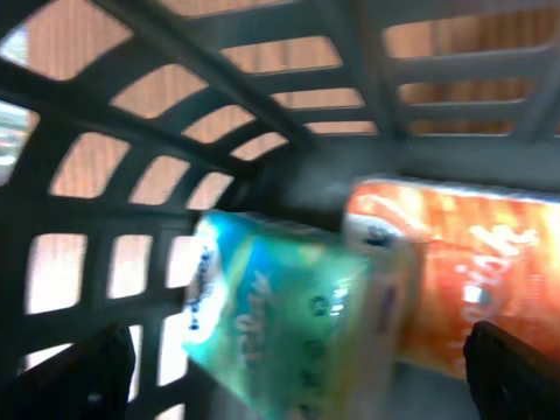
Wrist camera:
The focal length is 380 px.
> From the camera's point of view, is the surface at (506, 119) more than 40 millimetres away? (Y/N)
Y
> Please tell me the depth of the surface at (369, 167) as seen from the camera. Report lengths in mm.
127 millimetres from the camera.
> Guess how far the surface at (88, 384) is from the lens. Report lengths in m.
The depth is 0.081 metres.
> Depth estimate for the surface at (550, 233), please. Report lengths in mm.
It's about 86 millimetres away.
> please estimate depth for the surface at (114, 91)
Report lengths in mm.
Depth: 82 millimetres.
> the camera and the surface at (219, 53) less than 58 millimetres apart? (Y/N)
N
